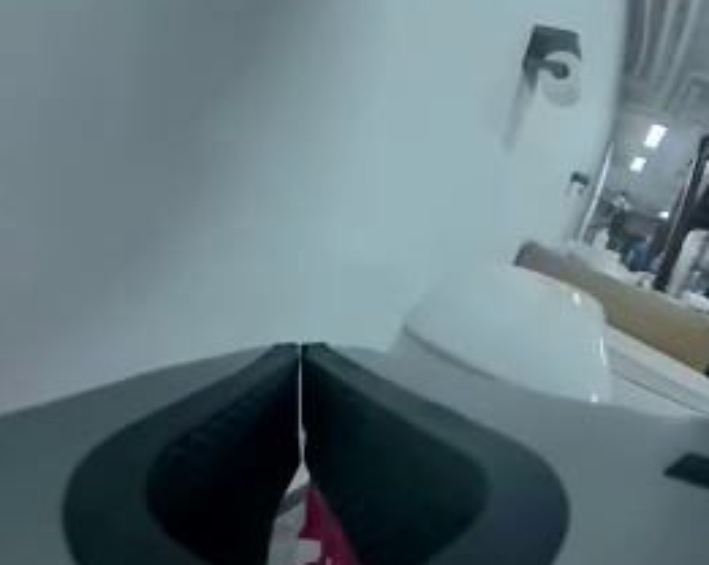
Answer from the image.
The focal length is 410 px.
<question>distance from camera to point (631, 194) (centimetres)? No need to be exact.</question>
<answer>roughly 492cm</answer>
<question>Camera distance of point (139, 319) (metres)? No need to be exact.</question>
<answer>roughly 0.31m</answer>
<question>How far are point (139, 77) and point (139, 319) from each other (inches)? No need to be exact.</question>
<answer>roughly 8in</answer>
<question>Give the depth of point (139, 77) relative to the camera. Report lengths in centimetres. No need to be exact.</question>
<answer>roughly 21cm</answer>
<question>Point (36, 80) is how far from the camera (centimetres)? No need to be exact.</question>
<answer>roughly 16cm</answer>
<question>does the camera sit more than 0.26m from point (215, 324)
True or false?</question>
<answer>true</answer>
